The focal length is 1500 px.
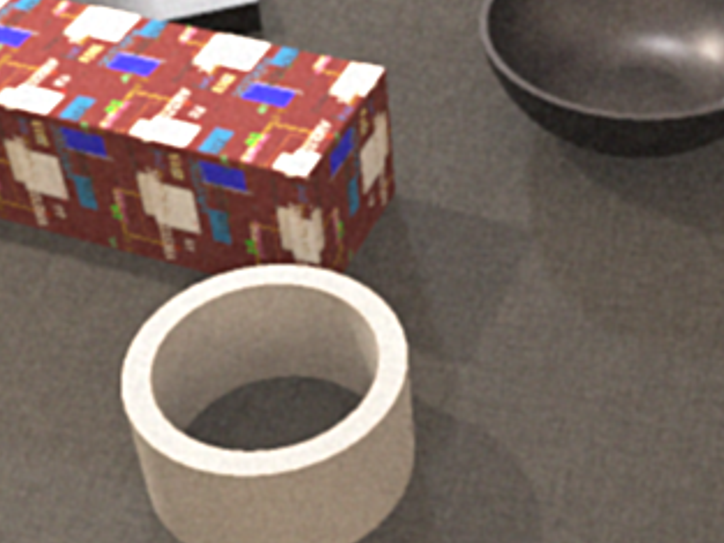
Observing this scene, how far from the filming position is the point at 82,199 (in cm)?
60.7

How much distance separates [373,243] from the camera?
0.61m

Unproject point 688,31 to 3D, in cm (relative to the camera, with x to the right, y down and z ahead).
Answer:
(15.0, -11.1, 67.9)

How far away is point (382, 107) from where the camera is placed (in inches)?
23.43

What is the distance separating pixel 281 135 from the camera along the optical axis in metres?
0.56

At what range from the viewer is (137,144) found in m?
0.57

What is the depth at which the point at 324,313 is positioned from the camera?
53.3cm

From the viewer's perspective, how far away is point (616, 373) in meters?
0.55

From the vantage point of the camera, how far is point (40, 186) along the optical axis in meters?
0.61

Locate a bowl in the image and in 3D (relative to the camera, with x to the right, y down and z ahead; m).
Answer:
(639,42), at (0.129, -0.106, 0.686)

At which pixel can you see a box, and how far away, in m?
(128, 130), 0.570 m

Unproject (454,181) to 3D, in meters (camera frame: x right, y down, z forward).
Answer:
(0.039, -0.038, 0.636)
